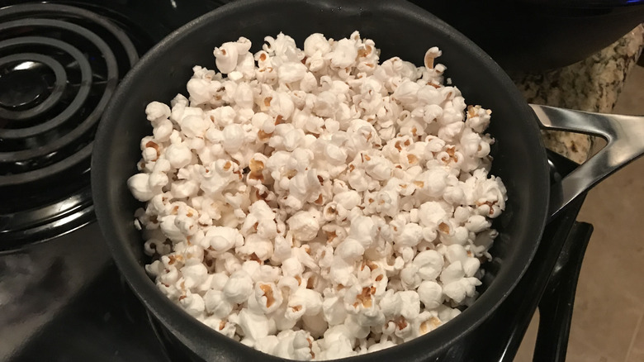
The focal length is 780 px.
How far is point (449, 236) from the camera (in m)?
0.39
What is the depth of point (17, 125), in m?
0.45
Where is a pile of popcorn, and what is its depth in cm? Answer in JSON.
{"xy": [316, 197], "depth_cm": 39.3}
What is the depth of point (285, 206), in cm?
39.3
